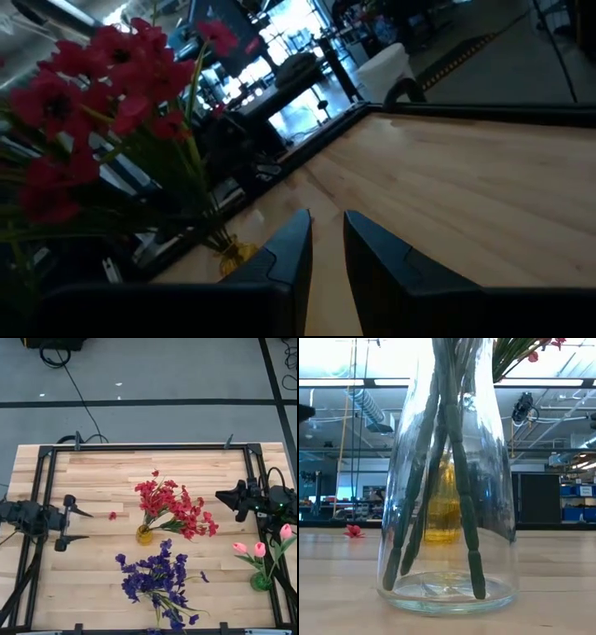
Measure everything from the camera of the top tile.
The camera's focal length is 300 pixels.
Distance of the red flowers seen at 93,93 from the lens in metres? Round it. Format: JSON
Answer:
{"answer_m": 0.18}
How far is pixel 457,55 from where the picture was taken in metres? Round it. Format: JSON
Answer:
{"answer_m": 3.27}
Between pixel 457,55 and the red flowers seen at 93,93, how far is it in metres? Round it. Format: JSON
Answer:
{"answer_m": 3.79}
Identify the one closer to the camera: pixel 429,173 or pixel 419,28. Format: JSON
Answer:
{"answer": "pixel 429,173"}
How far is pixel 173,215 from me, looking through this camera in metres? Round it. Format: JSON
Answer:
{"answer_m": 0.30}
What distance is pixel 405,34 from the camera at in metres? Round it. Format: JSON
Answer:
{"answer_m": 4.53}
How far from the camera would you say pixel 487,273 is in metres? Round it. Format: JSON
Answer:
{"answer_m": 0.27}
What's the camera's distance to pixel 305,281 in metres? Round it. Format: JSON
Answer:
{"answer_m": 0.08}
